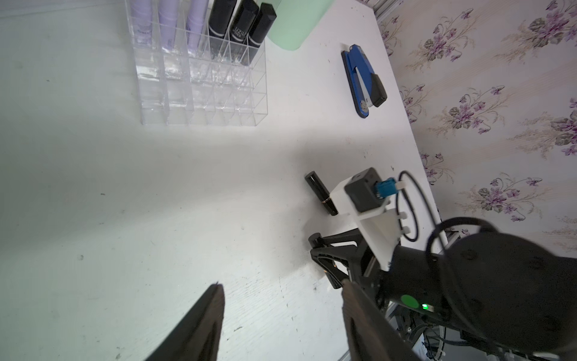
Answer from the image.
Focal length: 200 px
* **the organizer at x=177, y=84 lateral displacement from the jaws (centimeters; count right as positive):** -13.5
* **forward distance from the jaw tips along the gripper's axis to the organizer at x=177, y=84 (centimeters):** 21.6
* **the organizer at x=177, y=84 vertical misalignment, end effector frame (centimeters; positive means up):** 7.1
